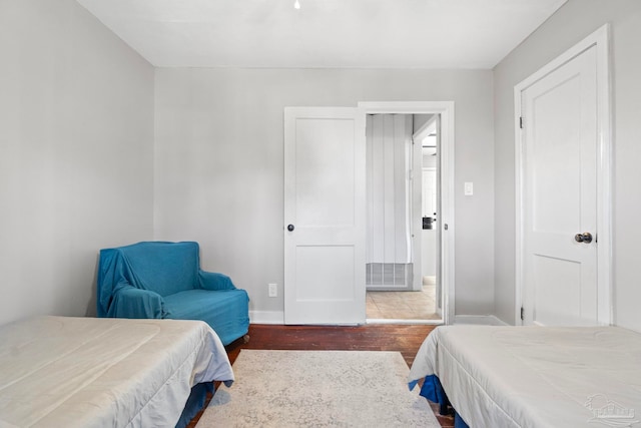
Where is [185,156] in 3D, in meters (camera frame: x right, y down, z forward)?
(-1.28, -0.54, 3.03)

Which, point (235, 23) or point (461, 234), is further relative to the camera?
point (461, 234)

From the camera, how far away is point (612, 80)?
1.70 m

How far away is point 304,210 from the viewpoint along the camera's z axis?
299 cm

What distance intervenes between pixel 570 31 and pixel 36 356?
10.7ft

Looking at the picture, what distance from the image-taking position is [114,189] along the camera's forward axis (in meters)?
2.49

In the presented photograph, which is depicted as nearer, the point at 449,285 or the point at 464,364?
the point at 464,364

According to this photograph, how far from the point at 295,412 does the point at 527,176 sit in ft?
7.58

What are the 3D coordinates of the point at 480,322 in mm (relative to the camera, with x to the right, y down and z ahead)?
(1489, 1008, 2975)

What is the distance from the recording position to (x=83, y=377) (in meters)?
1.05

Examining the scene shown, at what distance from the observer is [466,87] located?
3.01 metres

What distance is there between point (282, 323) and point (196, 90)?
2348 millimetres

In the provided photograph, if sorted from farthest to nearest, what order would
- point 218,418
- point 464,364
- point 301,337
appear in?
point 301,337
point 218,418
point 464,364

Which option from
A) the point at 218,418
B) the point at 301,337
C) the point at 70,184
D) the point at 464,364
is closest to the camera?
the point at 464,364

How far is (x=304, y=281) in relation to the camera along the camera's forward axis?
300cm

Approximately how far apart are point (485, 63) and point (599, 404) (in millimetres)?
2854

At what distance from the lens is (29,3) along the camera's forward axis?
175 centimetres

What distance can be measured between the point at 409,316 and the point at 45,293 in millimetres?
2953

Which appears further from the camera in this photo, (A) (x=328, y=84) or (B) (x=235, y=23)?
(A) (x=328, y=84)

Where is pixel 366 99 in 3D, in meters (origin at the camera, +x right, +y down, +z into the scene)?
(0.43, -1.08, 3.01)

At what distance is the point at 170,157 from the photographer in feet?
9.95

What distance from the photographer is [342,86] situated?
301cm

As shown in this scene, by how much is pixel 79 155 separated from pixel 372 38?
7.45ft
